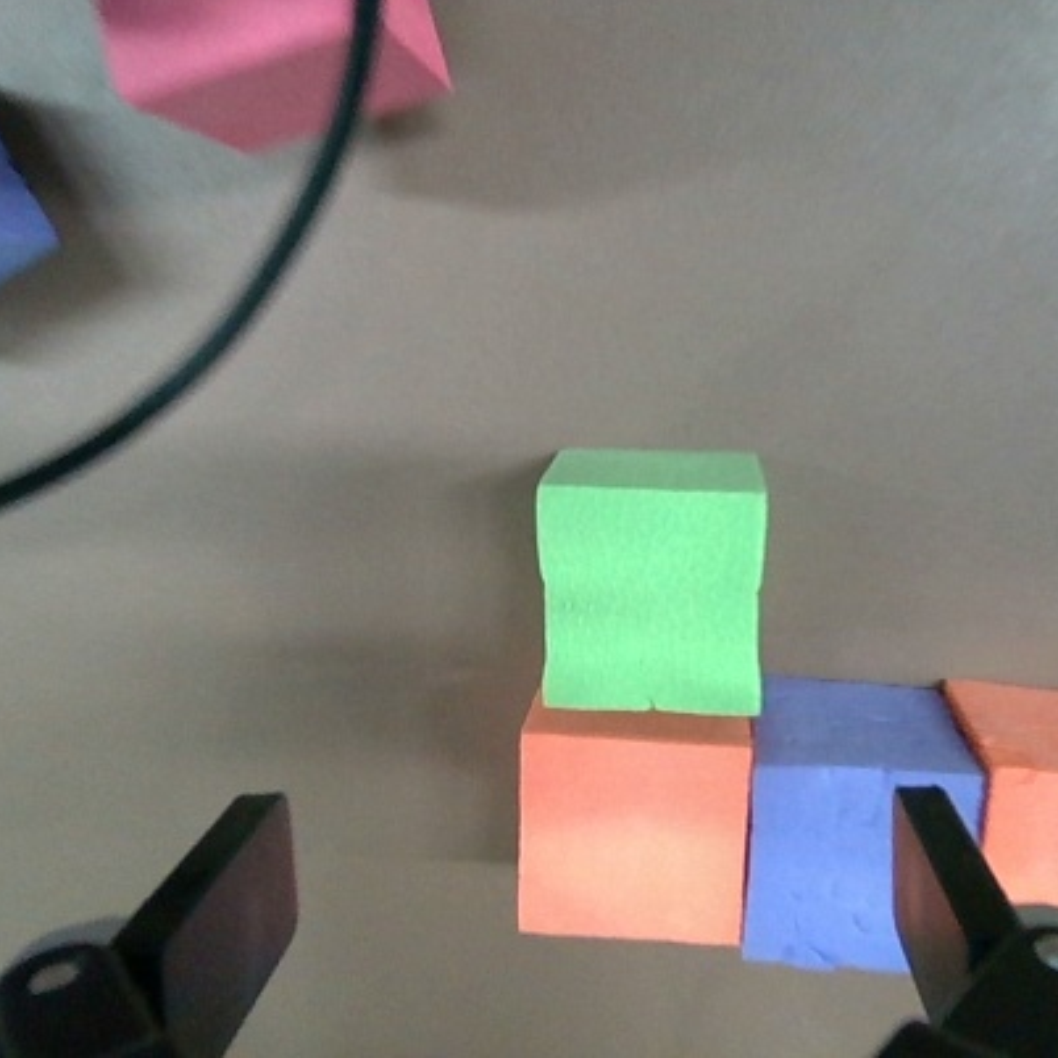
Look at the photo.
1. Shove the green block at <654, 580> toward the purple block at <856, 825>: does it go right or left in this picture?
right
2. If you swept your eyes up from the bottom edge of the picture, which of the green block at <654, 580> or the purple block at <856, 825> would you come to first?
the purple block
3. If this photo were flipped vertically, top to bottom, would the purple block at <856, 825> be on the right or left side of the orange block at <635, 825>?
right
